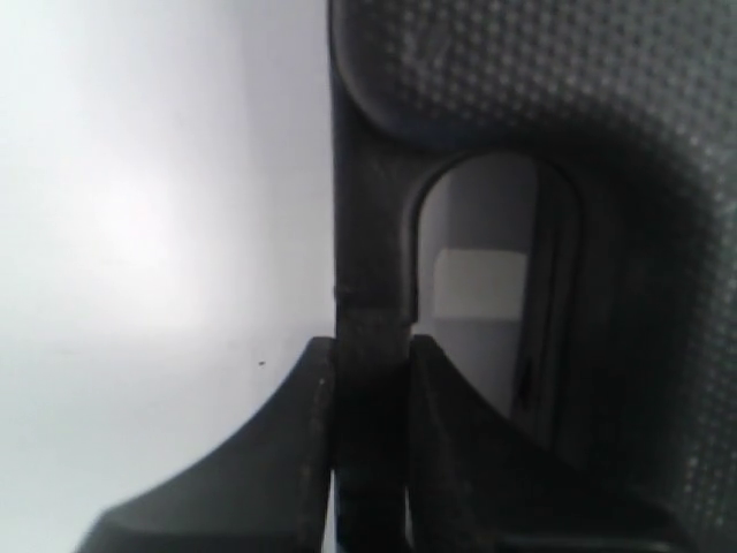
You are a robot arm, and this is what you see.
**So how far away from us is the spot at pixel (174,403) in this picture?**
Roughly 14.9 cm.

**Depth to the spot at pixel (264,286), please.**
Roughly 13.7 cm.

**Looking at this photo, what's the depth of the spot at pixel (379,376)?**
Roughly 10.2 cm.

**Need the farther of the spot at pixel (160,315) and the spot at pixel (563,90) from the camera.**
The spot at pixel (160,315).

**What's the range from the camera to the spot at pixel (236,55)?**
Roughly 12.1 cm.

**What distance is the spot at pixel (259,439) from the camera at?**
Roughly 7.6 cm.

